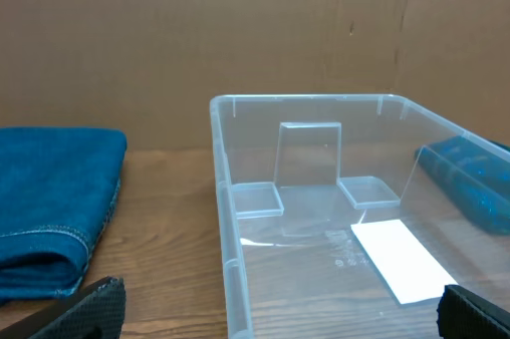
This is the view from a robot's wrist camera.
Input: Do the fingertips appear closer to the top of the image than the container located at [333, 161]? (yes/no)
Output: No.
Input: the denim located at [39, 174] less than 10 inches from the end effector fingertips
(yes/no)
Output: No.
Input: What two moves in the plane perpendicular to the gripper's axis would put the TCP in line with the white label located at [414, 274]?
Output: 5.6 inches right, 6.6 inches down.
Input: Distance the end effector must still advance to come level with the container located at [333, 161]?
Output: 14.9 inches.
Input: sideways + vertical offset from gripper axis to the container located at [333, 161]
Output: 3.1 inches right, 4.6 inches down.
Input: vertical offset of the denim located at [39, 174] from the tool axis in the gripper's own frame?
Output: 3.5 inches down.
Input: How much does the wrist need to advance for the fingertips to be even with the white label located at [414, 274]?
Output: 7.7 inches.
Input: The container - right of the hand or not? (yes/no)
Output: Yes.
